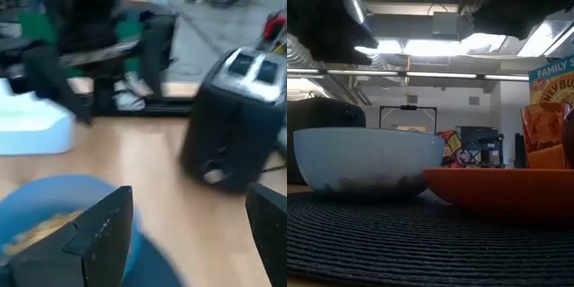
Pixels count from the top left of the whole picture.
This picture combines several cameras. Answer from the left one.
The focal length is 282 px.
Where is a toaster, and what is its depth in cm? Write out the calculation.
Location: (237, 116)
Opposite edges: (193, 103), (279, 132)
Apparent span = sqrt((279 - 193)**2 + (132 - 103)**2) = 91 px
Real span ~ 13.1 cm
Depth = focal length * real span / apparent span = 282 * 13.1 / 91 = 40.6 cm
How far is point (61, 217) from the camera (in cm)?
38.2
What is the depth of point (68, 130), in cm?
50.7
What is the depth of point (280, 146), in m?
0.608
